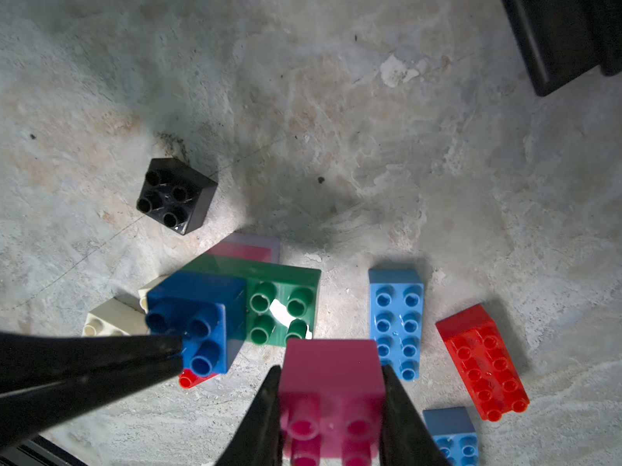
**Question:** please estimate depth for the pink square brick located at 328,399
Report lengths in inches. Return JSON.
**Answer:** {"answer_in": 3.0}

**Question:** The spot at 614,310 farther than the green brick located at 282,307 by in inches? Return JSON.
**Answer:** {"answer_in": 1.3}

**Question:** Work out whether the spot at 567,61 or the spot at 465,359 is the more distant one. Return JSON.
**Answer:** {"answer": "spot at 465,359"}

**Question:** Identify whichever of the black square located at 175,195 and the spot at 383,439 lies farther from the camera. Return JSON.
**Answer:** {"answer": "black square located at 175,195"}

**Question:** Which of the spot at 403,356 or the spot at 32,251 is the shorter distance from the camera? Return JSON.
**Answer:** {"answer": "spot at 403,356"}

